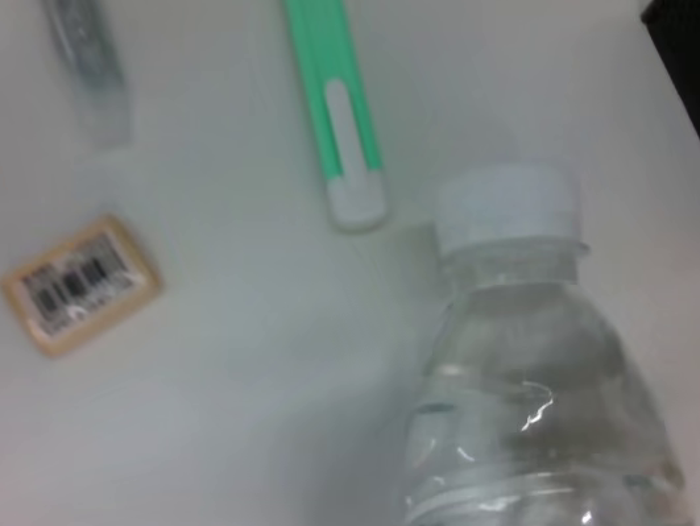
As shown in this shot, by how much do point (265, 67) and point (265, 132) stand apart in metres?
0.019

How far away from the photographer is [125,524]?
0.191 meters

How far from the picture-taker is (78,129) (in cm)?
21.0

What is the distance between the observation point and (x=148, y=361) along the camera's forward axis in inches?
7.85

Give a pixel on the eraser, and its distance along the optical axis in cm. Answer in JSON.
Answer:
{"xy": [81, 285], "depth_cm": 19.2}

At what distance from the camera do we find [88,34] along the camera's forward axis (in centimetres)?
20.4

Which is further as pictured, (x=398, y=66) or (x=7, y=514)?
(x=398, y=66)

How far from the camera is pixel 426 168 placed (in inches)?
8.46

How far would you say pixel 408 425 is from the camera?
0.199 metres

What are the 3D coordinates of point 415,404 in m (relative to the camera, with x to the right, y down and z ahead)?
(0.016, 0.035, 0.200)

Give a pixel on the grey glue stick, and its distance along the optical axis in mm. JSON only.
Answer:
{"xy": [78, 25], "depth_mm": 204}

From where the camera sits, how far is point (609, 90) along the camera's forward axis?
0.732 ft

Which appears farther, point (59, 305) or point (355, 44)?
point (355, 44)

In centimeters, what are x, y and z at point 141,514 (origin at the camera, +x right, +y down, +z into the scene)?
(-5.0, 6.1, 19.2)

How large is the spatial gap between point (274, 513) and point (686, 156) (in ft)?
0.472

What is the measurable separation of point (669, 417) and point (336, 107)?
116 millimetres

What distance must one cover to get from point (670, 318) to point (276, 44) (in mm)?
128

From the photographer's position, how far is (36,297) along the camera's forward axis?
190 millimetres

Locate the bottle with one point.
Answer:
(538, 409)

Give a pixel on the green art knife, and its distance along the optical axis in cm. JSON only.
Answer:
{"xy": [328, 81], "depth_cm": 20.9}
